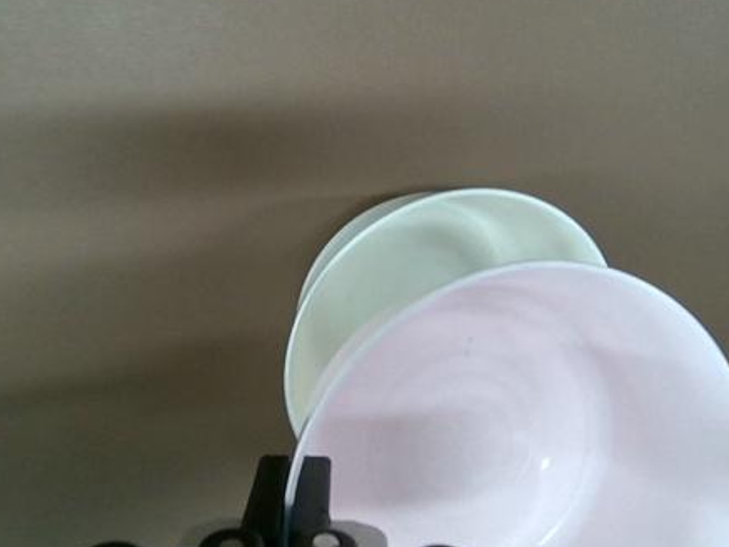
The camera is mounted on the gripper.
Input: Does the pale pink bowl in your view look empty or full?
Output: Empty
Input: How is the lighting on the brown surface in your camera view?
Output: The brown surface is dimly and unevenly lit, with soft, blurry shadows across it.
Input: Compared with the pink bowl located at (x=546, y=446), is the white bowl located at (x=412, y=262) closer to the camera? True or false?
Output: False
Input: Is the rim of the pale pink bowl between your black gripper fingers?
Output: Yes, the rim of the pale pink bowl is between your gripper fingers.
